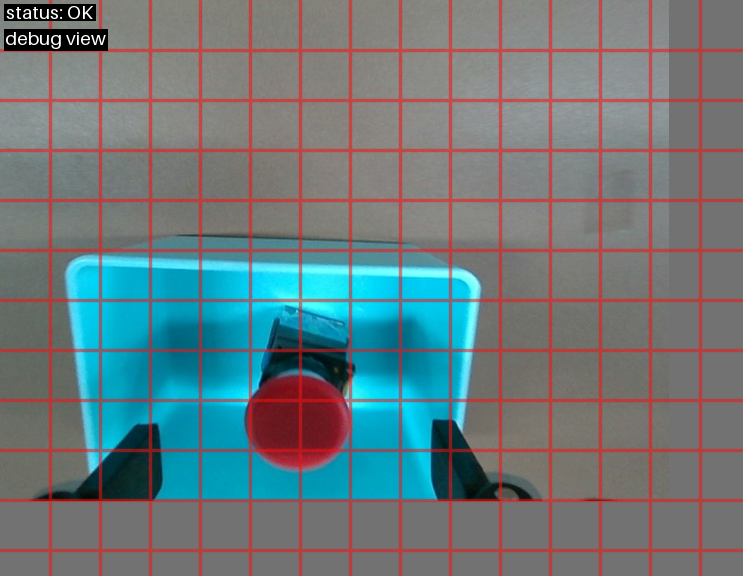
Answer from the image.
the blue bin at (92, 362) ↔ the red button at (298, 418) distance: 0.078 m
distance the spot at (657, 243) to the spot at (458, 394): 0.137 m
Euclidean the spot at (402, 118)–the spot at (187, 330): 0.146 m
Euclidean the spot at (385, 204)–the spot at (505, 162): 0.059 m
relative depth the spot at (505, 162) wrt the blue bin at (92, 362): 0.051 m
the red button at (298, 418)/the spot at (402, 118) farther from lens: the spot at (402, 118)
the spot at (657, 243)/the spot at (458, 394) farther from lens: the spot at (657, 243)
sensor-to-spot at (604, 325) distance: 0.235 m
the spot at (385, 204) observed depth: 0.219 m
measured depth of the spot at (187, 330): 0.230 m
